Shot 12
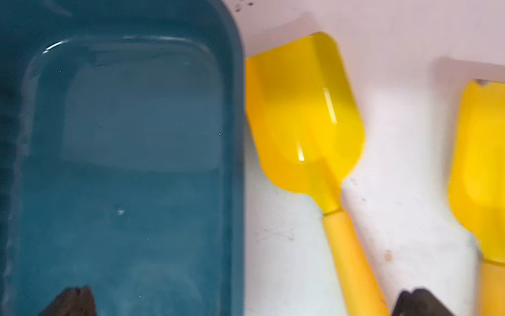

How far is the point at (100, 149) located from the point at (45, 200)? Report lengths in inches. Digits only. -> 1.8
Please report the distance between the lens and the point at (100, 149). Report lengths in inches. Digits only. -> 9.6
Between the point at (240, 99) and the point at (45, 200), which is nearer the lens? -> point at (240, 99)
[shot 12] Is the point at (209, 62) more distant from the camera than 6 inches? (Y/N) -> Y
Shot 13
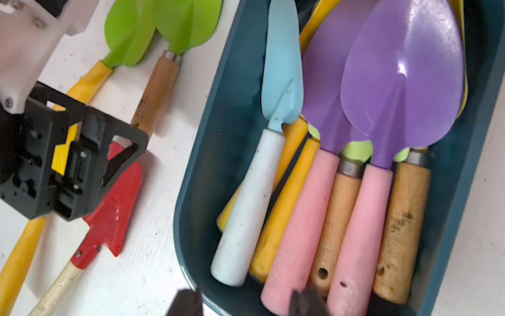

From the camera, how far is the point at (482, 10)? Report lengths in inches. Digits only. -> 8.3
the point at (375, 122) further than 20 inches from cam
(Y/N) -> N
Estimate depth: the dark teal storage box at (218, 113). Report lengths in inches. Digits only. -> 10.7
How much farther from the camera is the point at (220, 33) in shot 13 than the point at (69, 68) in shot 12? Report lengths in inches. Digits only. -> 3.6
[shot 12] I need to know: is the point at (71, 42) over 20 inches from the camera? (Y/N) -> N
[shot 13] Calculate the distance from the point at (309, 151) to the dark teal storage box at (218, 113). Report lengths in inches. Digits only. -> 2.8
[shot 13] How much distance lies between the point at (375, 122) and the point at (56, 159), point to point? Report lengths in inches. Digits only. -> 8.3
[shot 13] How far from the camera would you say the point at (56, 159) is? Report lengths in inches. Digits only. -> 9.7
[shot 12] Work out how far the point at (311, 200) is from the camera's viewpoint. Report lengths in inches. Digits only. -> 9.7
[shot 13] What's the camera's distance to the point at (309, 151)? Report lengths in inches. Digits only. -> 10.7
